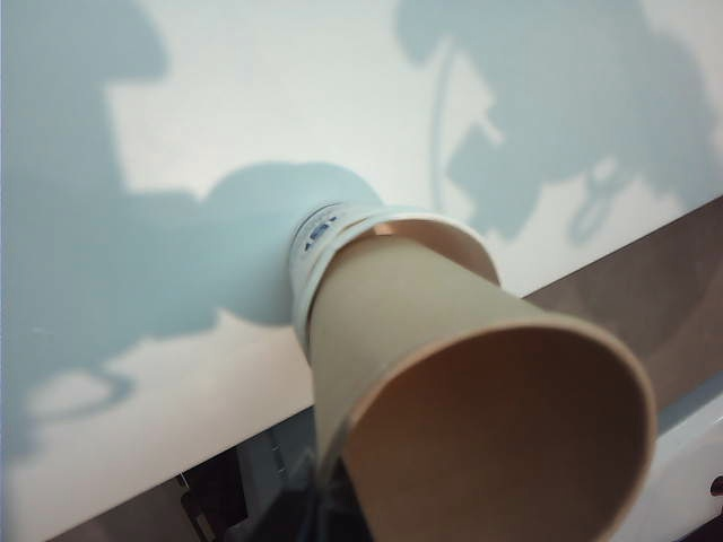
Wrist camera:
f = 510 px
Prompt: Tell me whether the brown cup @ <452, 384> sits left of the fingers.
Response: no

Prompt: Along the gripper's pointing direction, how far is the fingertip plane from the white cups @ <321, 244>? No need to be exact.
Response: Moving straight along its axis, the tool tip reaches the level of the white cups @ <321, 244> after 10 cm.

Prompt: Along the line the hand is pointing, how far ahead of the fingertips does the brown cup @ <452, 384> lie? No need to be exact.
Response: Along the gripper's pointing direction, the brown cup @ <452, 384> lies ahead of the fingertips by 6 cm.

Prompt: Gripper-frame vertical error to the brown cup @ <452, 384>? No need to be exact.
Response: The up/down move of the end effector in its own frame that lines it up with the brown cup @ <452, 384> is 3 cm down.

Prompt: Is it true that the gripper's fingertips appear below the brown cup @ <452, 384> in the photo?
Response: Yes.

